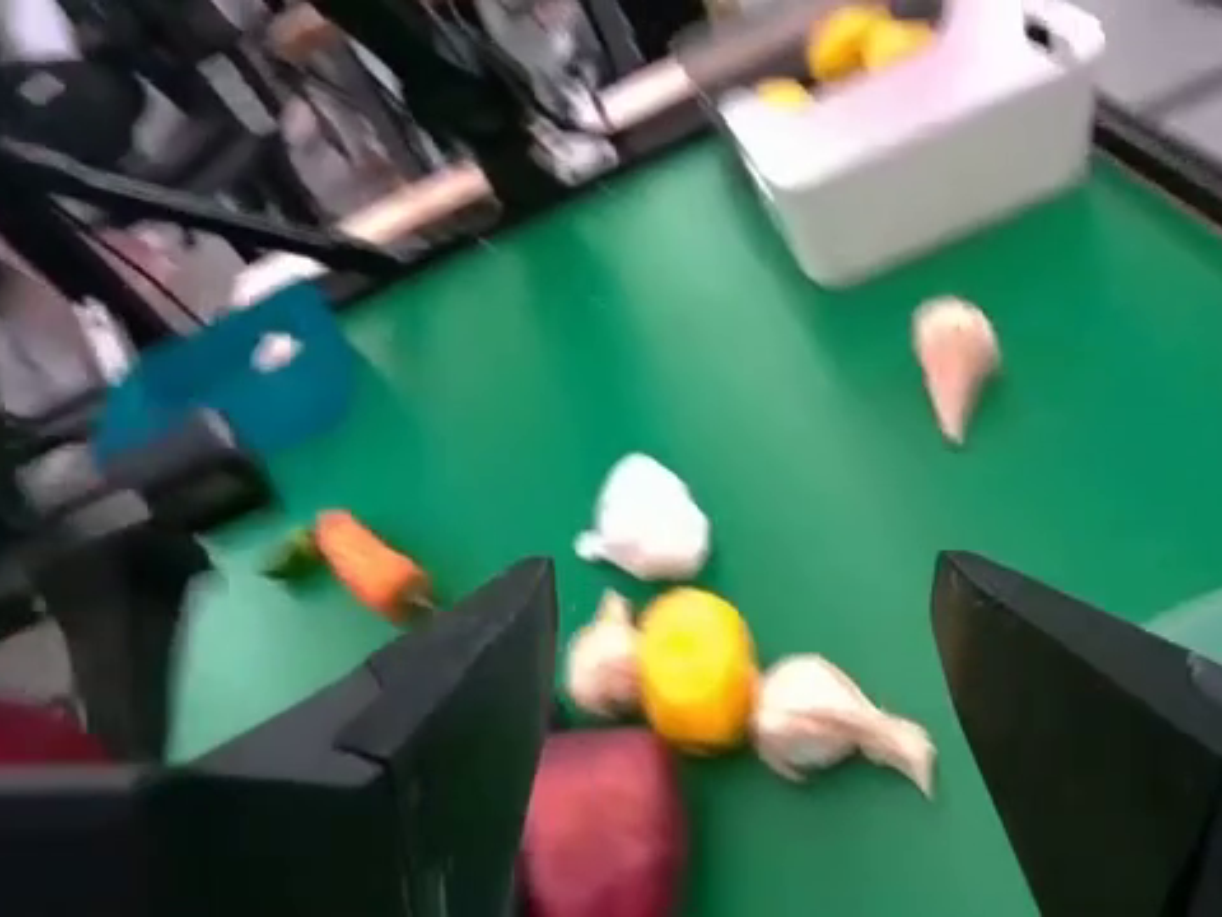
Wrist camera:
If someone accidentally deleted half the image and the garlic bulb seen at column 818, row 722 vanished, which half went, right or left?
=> right
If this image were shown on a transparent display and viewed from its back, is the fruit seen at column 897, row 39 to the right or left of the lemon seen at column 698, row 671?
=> left
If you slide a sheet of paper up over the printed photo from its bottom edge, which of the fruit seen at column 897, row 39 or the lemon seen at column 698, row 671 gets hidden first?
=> the lemon
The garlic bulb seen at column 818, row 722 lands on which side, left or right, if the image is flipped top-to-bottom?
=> right
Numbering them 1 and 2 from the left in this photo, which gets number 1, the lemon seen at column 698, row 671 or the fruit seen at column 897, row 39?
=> the lemon
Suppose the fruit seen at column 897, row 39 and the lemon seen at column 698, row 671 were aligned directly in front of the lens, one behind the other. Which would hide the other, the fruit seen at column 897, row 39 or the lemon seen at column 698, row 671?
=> the lemon
